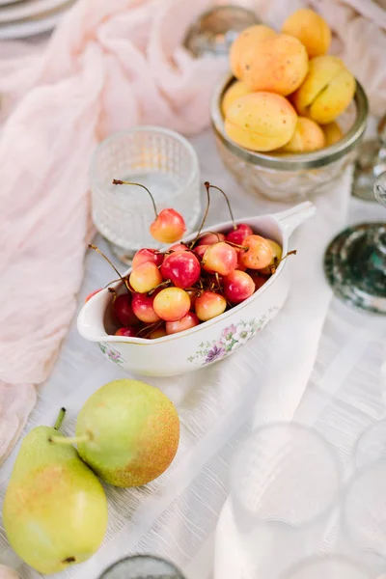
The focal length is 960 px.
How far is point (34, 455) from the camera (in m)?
0.611
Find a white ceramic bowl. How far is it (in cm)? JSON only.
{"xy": [208, 331], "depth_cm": 65.4}
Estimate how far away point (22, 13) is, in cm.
86.9
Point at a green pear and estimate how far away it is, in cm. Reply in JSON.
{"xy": [127, 432], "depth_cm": 60.6}
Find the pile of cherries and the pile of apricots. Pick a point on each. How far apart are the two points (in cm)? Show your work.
Pile of cherries: at (189, 276), depth ≈ 65.4 cm
Pile of apricots: at (286, 88), depth ≈ 73.3 cm
Difference in the image plane ≈ 16.3 cm
Depth difference = 73.3 - 65.4 = 7.9 cm
Straight-line distance = sqrt(difference in the image plane^2 + depth difference^2) = sqrt(16.3^2 + 7.9^2) = 18.1 cm
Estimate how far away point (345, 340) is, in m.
0.731
